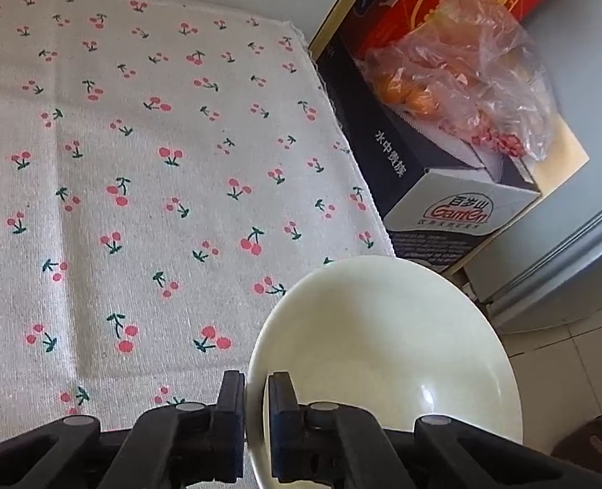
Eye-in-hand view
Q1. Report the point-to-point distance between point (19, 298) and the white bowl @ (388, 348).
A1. approximately 158 mm

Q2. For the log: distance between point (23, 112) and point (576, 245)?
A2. approximately 702 mm

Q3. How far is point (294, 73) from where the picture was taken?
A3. approximately 387 mm

